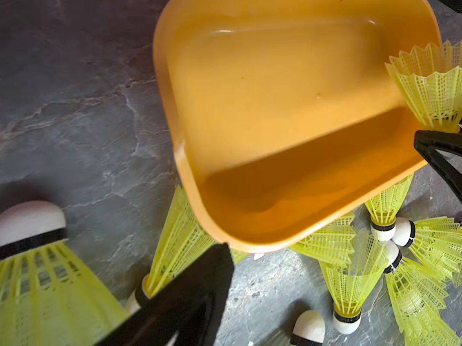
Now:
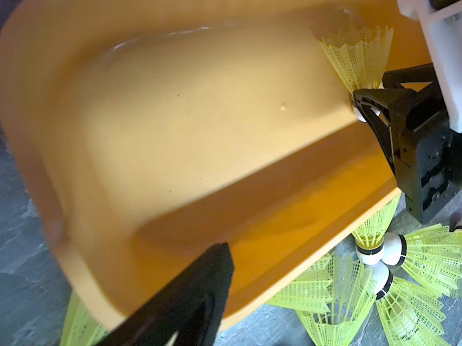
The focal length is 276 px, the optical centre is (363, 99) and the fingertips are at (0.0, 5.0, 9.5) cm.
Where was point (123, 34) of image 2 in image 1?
[213, 26]
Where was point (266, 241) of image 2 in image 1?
[301, 200]
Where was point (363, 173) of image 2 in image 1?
[380, 159]
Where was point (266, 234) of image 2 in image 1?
[301, 195]
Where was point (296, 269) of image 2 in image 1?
[326, 219]
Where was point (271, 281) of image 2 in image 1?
[306, 225]
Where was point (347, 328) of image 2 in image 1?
[363, 281]
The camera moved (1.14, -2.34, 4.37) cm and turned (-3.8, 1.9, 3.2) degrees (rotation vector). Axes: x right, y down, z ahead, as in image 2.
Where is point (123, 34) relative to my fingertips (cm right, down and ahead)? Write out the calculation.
In image 1: (213, 26)
Lens distortion: small
With the camera's turn undone = (213, 26) rotated by (3.8, -1.9, -3.2) degrees = (193, 14)
Disparity in x = 193 - 123 = 70 px
Pixels from centre = 193 - 363 = -170 px
Depth = (focal length × move right - pixels from centre × move ahead) / disparity = (276 × 1.14 - (-170) × 4.37) / 70 = (314.64 - (-742.9)) / 70 = 1057.54 / 70 = 15.1 cm
Right of the camera ≈ -13.2 cm
Down from the camera ≈ -3.4 cm
From the fingertips = (right, down, depth) - fingertips = (-13.2, -3.4, 15.1) - (0.0, 5.0, 9.5) = (-13.2, -8.4, 5.6) cm
Is that point where the fingertips would close? no
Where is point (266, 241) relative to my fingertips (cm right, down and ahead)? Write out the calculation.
In image 1: (301, 200)
Lens distortion: small
With the camera's turn undone = (301, 200) rotated by (3.8, -1.9, -3.2) degrees = (298, 184)
Disparity in y = 184 - 241 = -57 px
Pixels from centre = 184 - 99 = 85 px
Depth = (focal length × move down - pixels from centre × move ahead) / disparity = (276 × (-2.34) - 85 × 4.37) / (-57) = (-645.84 - 371.45) / (-57) = -1017.29 / (-57) = 17.8 cm
Right of the camera ≈ -6.3 cm
Down from the camera ≈ 8.6 cm
From the fingertips = (right, down, depth) - fingertips = (-6.3, 8.6, 17.8) - (0.0, 5.0, 9.5) = (-6.3, 3.6, 8.3) cm
Is that point where the fingertips would close? no
